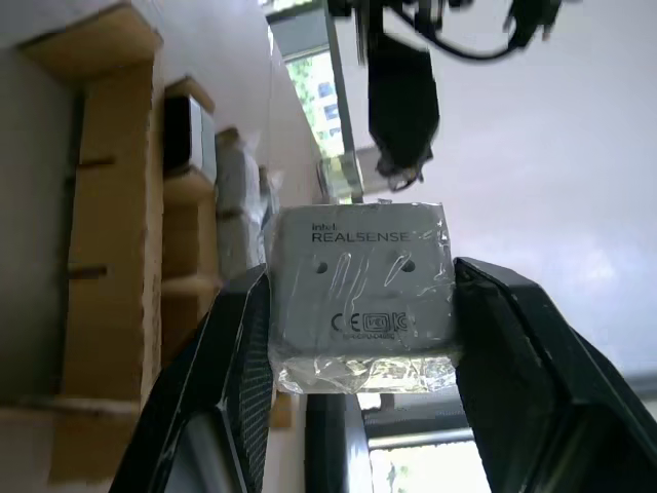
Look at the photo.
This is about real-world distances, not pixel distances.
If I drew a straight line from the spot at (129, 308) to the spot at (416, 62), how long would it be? 15.1 centimeters
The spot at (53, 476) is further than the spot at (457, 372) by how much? The spot at (53, 476) sits 3.5 centimeters further back.
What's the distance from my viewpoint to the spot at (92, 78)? The spot at (92, 78) sits about 17.3 centimeters away.
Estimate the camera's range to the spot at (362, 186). Roughly 67.2 centimeters.
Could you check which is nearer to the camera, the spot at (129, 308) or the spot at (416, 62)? The closer one is the spot at (129, 308).
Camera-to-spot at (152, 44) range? That's 16.7 centimeters.
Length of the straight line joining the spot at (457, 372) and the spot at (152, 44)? I'd say 16.9 centimeters.
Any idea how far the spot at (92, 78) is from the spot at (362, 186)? Just about 52.6 centimeters.
